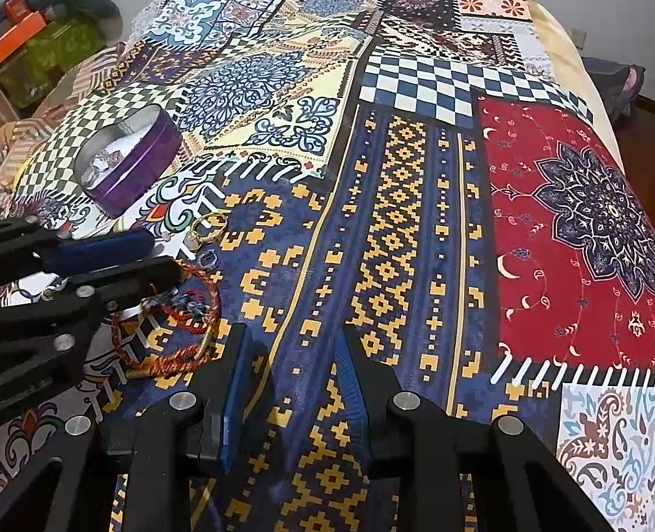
Give me the direct distance from the bedspread at <412, 159> to the point at <332, 333>.
1. 23.8 centimetres 2. 12.6 centimetres
Answer: 2. 12.6 centimetres
camera to the bedspread at <412, 159> distance pls
1. 71.2 centimetres 2. 133.3 centimetres 3. 20.3 centimetres 4. 38.1 centimetres
Answer: 3. 20.3 centimetres
Depth of the point at <511, 165> minus depth of the point at <97, 363>?
1. 3.3 centimetres 2. 0.9 centimetres 3. 6.2 centimetres 4. 1.7 centimetres
Answer: 3. 6.2 centimetres
I'd like the distance from the camera to the point at <483, 174>.
1. 10.5 centimetres 2. 19.4 centimetres
Answer: 2. 19.4 centimetres
Tell me: the point at <231, 512> or the point at <332, 333>, which is nearer the camera?
1. the point at <332, 333> 2. the point at <231, 512>
Answer: 2. the point at <231, 512>
Quick one: the point at <146, 344> nearer the lens than the point at <1, 129>?
1. Yes 2. No
Answer: 1. Yes
